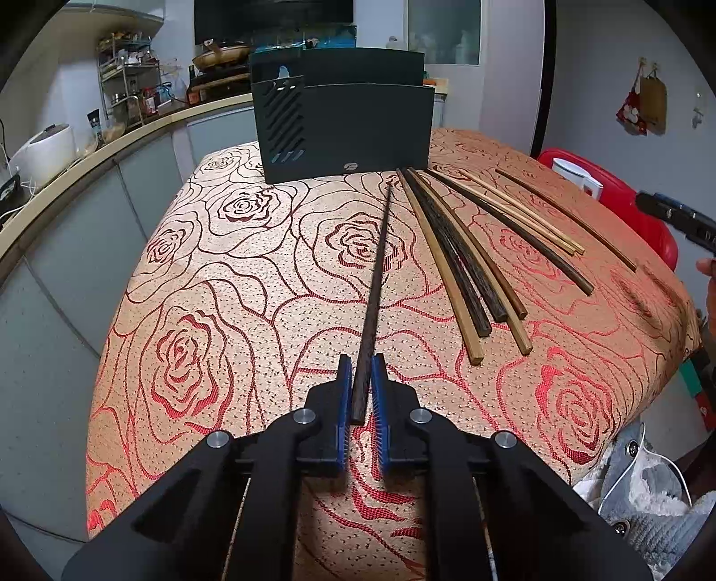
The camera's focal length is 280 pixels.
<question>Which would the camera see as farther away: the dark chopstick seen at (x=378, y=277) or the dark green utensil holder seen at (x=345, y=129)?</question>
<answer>dark green utensil holder</answer>
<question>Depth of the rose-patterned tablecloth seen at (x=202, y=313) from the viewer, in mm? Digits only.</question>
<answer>158</answer>
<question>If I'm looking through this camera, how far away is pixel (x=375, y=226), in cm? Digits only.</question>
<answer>22.3</answer>
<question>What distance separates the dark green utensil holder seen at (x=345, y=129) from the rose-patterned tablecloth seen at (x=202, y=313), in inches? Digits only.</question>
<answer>9.7</answer>
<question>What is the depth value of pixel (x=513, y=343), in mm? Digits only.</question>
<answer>139</answer>
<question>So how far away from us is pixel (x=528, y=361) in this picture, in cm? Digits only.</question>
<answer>13.0</answer>
